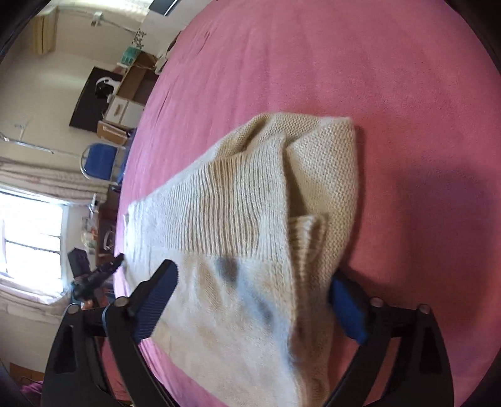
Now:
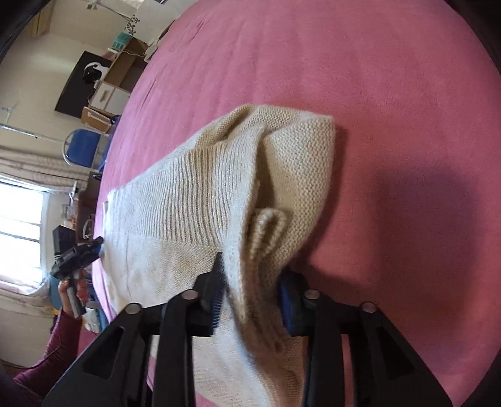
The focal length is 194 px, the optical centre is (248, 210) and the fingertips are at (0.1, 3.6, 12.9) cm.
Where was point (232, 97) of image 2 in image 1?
[248, 106]
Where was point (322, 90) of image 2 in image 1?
[337, 95]
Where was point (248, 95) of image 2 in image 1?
[263, 103]
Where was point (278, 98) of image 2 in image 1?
[294, 105]
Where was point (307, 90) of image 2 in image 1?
[323, 95]
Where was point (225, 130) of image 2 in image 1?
[244, 141]
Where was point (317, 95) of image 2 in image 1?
[333, 100]
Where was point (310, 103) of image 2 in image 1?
[327, 109]
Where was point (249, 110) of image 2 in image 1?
[266, 119]
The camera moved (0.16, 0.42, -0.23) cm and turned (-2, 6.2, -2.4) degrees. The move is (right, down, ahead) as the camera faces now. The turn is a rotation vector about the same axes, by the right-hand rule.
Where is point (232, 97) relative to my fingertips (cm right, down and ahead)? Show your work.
Same point in image 1: (248, 106)
Lens distortion: too large to triangulate
Depth by eye: about 18.0 cm
Right of the camera: about -1.7 cm
Down from the camera: about -11.9 cm
Offset = (right, down, depth) - fingertips = (-1.7, -11.9, 18.0) - (0.1, 3.6, 12.9) = (-1.8, -15.5, 5.1) cm
Between the fingers? no
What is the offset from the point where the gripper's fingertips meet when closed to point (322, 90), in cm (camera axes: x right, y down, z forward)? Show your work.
Same point in image 1: (337, 95)
Lens distortion: too large to triangulate
Depth by eye: about 11.7 cm
Right of the camera: about 5.5 cm
Down from the camera: about -8.9 cm
Offset = (right, down, depth) - fingertips = (5.5, -8.9, 11.7) - (0.1, 3.6, 12.9) = (5.4, -12.5, -1.2) cm
Between the fingers? no
